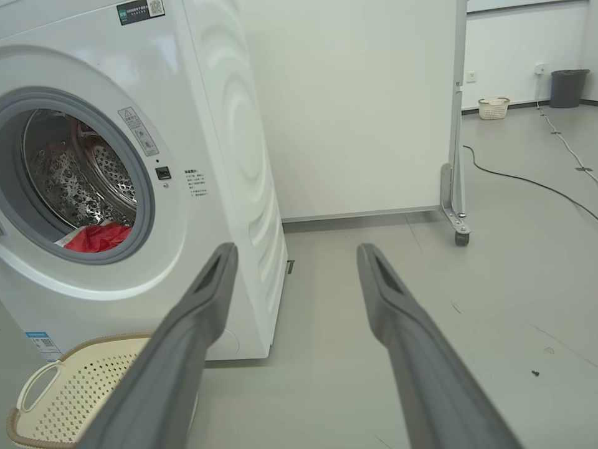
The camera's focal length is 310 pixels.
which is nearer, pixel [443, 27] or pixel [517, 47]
pixel [443, 27]

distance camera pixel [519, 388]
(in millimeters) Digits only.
584

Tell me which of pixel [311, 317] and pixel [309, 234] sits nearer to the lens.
pixel [311, 317]

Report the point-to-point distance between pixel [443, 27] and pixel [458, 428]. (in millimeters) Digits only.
1107

